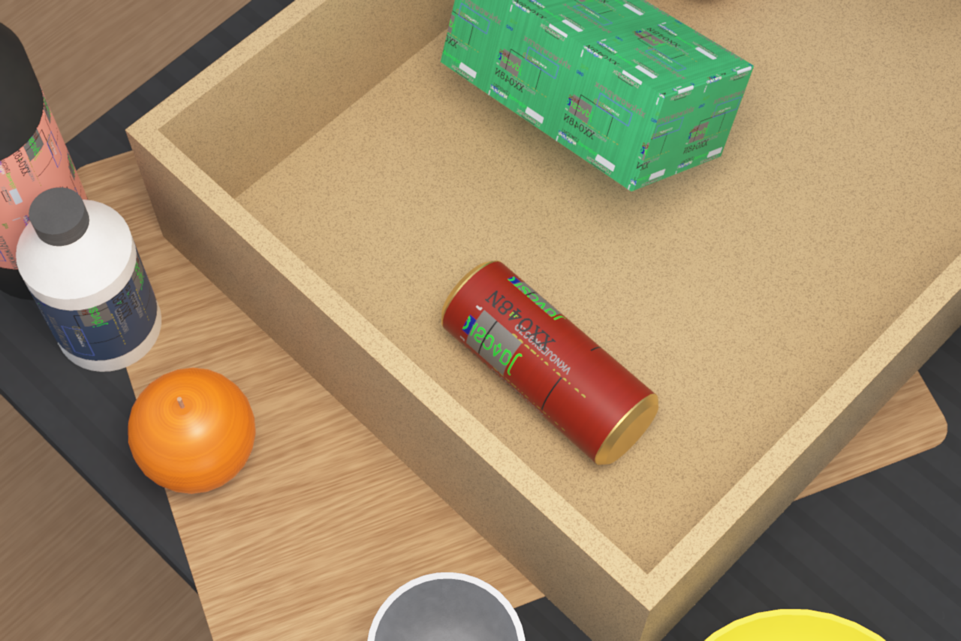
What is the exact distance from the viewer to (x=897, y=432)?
3.055 ft

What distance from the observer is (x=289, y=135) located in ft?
3.28

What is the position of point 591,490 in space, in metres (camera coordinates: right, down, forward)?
(0.065, 0.100, 0.911)

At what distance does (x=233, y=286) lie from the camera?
3.091 ft

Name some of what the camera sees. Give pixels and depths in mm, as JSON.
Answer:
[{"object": "can", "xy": [549, 362], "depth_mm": 892}, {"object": "box", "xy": [604, 79], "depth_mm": 883}]

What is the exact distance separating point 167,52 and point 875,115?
3.648 ft

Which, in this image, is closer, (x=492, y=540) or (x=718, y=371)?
(x=492, y=540)

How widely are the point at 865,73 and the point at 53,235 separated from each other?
546 millimetres

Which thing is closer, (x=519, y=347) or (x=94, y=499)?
(x=519, y=347)

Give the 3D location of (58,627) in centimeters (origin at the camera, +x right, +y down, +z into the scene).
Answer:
(-42.9, 31.2, 158.4)

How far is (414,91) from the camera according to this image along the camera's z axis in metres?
1.04

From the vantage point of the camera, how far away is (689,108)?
88.7 centimetres

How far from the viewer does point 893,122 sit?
1.03m

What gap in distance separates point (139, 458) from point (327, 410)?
0.12 m

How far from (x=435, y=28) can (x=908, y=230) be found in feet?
1.11

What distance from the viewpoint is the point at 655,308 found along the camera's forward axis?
3.170ft

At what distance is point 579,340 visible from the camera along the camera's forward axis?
901 millimetres

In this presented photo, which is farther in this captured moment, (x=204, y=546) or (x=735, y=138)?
(x=735, y=138)
